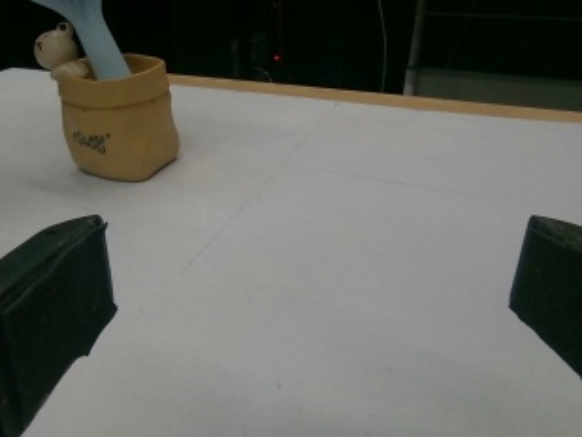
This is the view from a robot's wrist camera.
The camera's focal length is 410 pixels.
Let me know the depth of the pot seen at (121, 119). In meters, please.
Approx. 0.273 meters.

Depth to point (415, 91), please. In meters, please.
Approx. 1.642 meters.

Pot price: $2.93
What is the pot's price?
$2.93

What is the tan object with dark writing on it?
A bag-shaped pot

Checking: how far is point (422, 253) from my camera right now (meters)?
Approx. 0.227 meters.

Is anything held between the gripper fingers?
No, nothing.

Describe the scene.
A white surface with faint lines stretches away to a wooden edge, with a dark background beyond it. A tan, bag-shaped pot sits at the upper left with a light blue utensil-like object and a small animal figure at its rim. Two dark gripper fingers show at the left and right edges.

